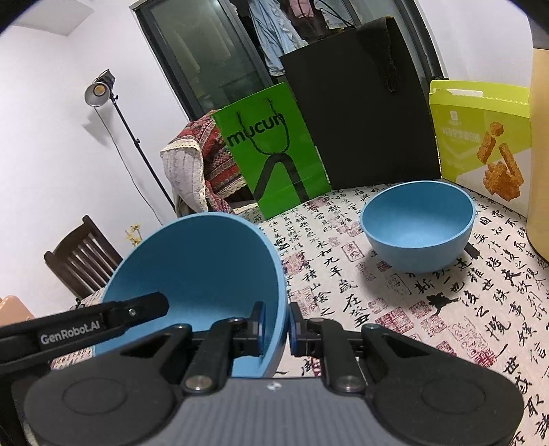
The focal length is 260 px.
Prompt: Tell me the distance between the camera and the spot at pixel (254, 30). In metres, please. Number only.
Response: 1.88

Prompt: how far away is the spot at pixel (151, 58) from the camera in this shot
In metres, please. Number only.
Response: 1.34

Prompt: Let me know whether the spot at pixel (385, 274) is farther from the camera than 0.2 meters. True or false?
Response: true

